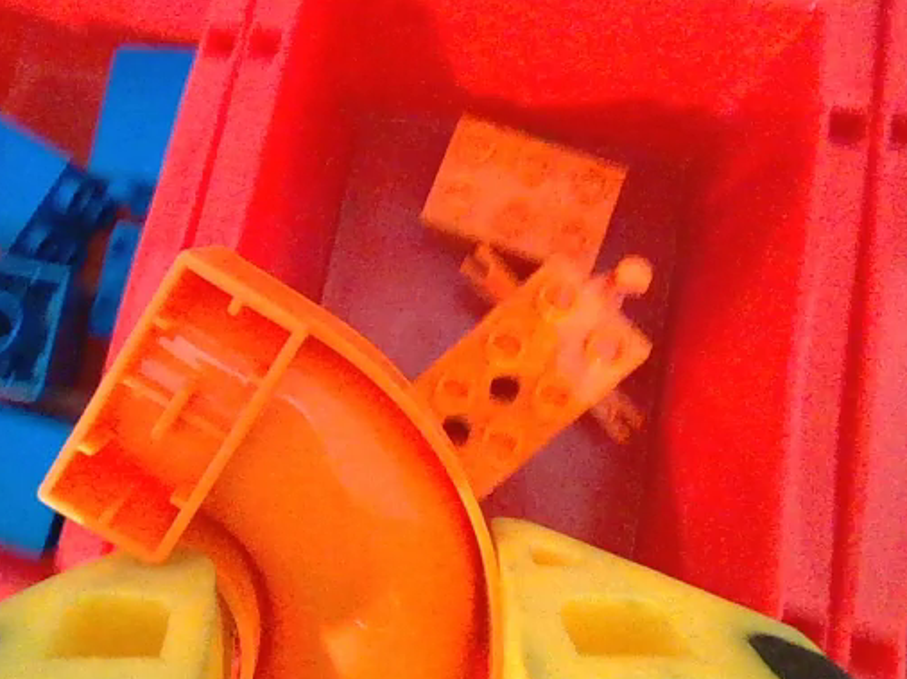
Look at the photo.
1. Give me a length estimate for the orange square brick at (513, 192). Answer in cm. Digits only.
4.6
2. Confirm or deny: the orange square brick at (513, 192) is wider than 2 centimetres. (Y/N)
Y
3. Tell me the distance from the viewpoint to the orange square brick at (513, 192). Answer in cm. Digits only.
18.8
